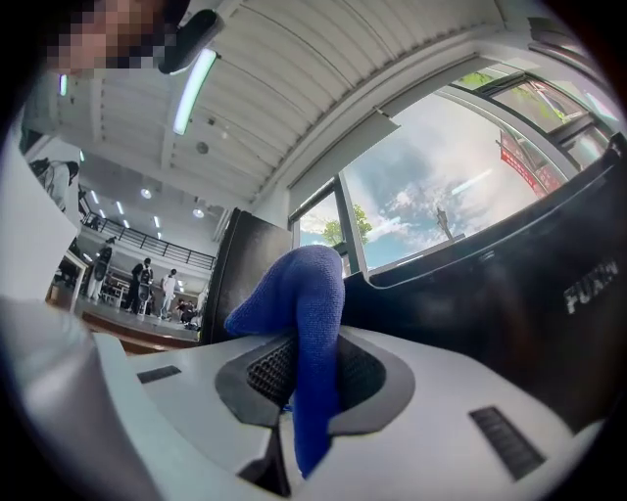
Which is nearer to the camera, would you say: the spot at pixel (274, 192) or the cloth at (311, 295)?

The cloth at (311, 295), I think.

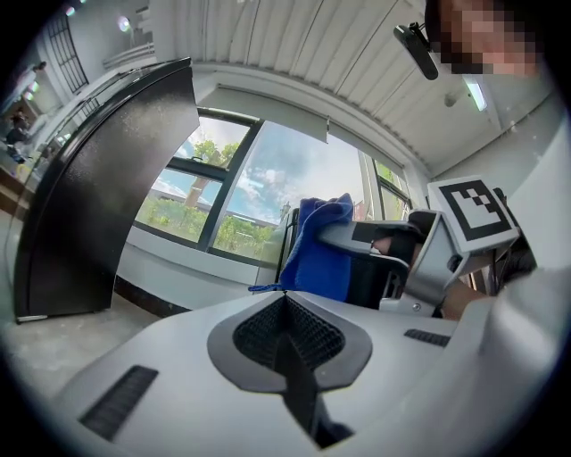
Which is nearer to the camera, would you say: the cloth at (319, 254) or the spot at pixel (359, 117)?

The cloth at (319, 254), I think.

